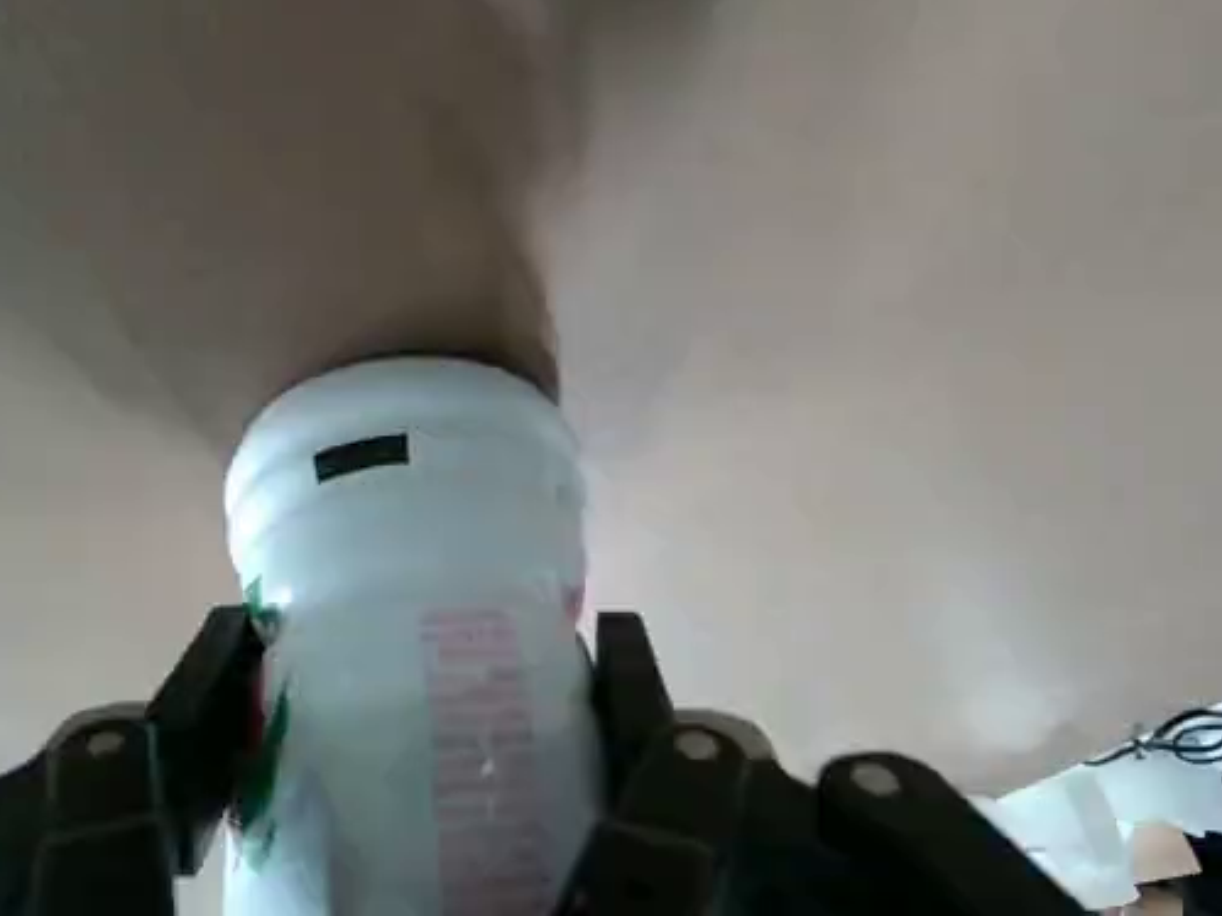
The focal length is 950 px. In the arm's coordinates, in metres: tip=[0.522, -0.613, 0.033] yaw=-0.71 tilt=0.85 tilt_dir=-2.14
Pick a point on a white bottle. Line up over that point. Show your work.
White bottle: at (405, 493)
Spot straight below the gripper: (407, 453)
Offset right in the picture ≈ -0.001 m
Offset up in the picture ≈ 0.031 m (measured in the arm's xy plane; from this camera angle, the point appears below the landing spot)
Picture right, in the arm's axes = (cos(yaw), sin(yaw)) = (cos(-0.71), sin(-0.71)) = (0.758, -0.652)
Picture up, in the arm's axes = (-sin(yaw), cos(yaw)) = (0.652, 0.758)
Move = offset right * picture right + offset up * picture up = -0.001 * (0.758, -0.652) + 0.031 * (0.652, 0.758) = (0.019, 0.024) m
Goal = tip + move = (0.522, -0.613) + (0.019, 0.024) = (0.541, -0.589) m
Distance to move = sqrt(0.019^2 + 0.024^2) = 0.031 m
Lined up before the move (within 0.02 m)? 0.031 >= 0.02, so no
